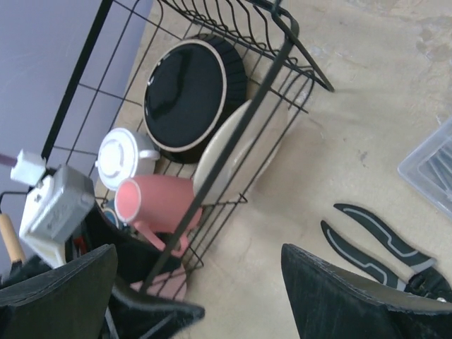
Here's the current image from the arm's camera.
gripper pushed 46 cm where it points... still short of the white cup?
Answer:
No
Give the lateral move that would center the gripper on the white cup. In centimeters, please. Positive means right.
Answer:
-11.1
